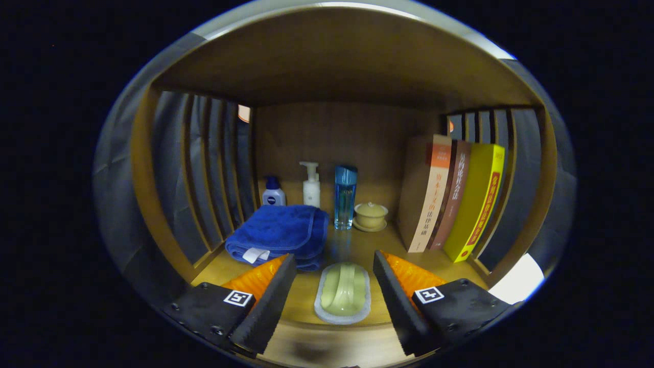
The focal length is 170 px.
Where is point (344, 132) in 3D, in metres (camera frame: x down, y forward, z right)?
(-0.180, 0.422, 0.034)

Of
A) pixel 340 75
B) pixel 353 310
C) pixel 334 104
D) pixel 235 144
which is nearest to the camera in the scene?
pixel 353 310

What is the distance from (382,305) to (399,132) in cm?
46.0

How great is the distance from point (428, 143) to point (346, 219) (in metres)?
0.284

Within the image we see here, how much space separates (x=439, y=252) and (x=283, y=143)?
515 millimetres

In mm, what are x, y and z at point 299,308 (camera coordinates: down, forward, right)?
(200, 185, -48)

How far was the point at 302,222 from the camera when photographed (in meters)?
0.303

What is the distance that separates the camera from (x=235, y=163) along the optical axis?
0.352 m

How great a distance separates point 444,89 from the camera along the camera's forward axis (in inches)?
7.87

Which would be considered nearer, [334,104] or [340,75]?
[340,75]

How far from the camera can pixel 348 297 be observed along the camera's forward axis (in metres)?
0.168

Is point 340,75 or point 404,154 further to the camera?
point 404,154

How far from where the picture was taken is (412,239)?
315 millimetres

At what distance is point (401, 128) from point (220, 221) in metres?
0.529

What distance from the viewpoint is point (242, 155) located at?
15.61 inches

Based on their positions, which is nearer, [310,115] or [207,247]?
[207,247]

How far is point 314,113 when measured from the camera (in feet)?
1.344

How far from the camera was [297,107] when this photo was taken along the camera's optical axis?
1.329ft

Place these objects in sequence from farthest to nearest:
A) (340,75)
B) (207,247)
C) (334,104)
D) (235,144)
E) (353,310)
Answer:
1. (334,104)
2. (235,144)
3. (207,247)
4. (340,75)
5. (353,310)

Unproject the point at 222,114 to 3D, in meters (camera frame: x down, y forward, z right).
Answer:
(-0.188, 0.265, -0.236)

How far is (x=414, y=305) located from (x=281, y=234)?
0.259 meters

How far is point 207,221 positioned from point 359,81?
0.426m

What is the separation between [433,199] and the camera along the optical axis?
0.904 ft
